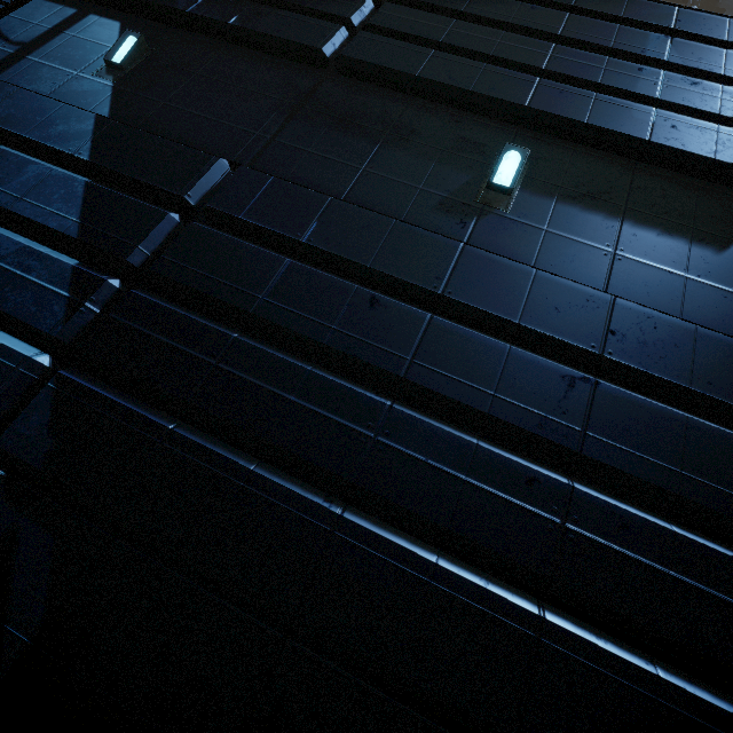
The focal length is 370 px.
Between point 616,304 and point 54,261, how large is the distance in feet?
17.8

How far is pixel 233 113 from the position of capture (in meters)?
4.88

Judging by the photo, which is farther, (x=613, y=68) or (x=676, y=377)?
(x=613, y=68)

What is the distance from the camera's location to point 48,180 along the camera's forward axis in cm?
403

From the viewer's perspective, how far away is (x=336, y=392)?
120 inches

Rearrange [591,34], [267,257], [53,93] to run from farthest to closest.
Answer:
[591,34]
[53,93]
[267,257]

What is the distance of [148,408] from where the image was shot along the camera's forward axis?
305 cm

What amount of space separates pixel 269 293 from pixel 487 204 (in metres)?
2.71

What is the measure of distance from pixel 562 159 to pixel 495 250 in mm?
1799

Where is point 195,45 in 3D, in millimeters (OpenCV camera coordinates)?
(-2586, -4852, 5535)

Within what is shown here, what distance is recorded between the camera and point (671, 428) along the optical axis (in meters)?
2.96

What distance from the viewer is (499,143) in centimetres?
469

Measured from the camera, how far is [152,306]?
11.1ft

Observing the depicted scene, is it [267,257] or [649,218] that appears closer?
[267,257]

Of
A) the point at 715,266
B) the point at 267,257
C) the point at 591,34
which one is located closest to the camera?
the point at 267,257

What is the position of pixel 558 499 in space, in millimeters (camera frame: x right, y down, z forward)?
(1430, 995, 2732)

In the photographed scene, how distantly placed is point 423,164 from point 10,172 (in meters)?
4.69

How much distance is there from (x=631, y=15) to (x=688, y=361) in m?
5.99

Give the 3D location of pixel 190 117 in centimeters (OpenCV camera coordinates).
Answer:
(-232, -329, 484)

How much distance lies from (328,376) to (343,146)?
324 centimetres

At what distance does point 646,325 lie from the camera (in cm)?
336

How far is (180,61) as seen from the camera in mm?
5359

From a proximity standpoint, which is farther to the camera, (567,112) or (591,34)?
(591,34)
